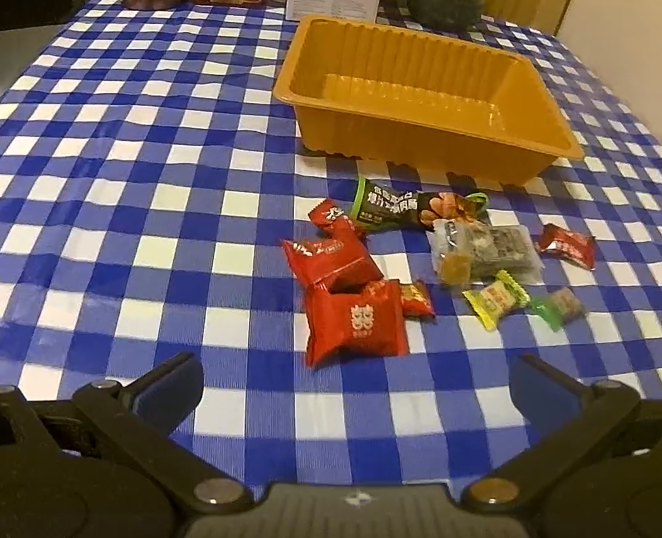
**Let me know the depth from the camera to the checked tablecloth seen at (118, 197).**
Depth: 33.7 centimeters.

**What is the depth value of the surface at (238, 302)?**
29.5 centimeters or so.

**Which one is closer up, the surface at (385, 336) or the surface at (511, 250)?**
The surface at (385, 336), it seems.

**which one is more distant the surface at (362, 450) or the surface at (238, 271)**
I think the surface at (238, 271).

